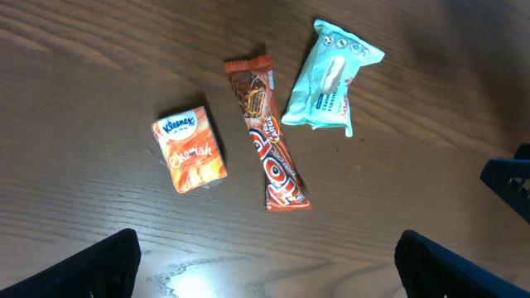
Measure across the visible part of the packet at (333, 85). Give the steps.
Actual span ≈ 10.9 cm
Edge pixels: (319, 127), (351, 33)
Span in pixels = sqrt((351 - 319)^2 + (127 - 33)^2) = 99 px
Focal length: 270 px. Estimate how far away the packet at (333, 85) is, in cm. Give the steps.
Depth = focal length * actual span / span in pixels = 270 * 10.9 / 99 = 29.7 cm
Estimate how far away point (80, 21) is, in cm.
25.3
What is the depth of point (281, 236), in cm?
32.5
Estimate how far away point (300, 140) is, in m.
0.32
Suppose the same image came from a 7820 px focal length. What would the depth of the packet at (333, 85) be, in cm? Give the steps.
Depth = focal length * actual span / span in pixels = 7820 * 10.9 / 99 = 861.0 cm
